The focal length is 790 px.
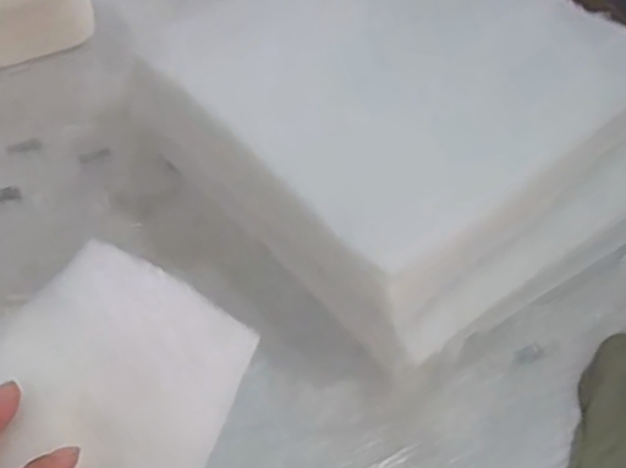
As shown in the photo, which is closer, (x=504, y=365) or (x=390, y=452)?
(x=390, y=452)

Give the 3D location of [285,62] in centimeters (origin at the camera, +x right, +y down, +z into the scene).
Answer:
(-3.7, -22.0, 104.0)

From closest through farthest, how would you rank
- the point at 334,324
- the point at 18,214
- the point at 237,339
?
the point at 237,339, the point at 334,324, the point at 18,214

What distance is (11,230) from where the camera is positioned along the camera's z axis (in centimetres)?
100.9

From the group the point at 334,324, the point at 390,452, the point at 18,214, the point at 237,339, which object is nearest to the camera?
the point at 237,339

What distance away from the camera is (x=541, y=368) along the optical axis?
3.086 feet

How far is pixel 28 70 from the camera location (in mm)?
1253

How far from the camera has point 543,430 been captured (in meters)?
0.882

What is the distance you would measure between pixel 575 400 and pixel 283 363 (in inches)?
13.29

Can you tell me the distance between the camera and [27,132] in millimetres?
1150

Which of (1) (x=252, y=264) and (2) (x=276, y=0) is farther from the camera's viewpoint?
(2) (x=276, y=0)

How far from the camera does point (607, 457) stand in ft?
2.757

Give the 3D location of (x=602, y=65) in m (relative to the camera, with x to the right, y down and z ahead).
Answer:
(0.365, -0.212, 1.050)

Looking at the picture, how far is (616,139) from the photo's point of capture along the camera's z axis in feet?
3.428

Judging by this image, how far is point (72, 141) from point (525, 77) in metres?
0.630

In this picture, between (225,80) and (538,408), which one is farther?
(225,80)

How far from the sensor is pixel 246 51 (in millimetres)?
1054

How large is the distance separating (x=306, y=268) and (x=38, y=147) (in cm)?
45.7

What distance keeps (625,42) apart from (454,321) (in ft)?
1.557

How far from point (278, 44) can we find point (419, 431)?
0.526m

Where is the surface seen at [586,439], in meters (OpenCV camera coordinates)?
(0.296, 0.224, 0.865)

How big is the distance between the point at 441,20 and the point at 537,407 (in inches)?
20.41

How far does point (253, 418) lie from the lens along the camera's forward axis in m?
0.862
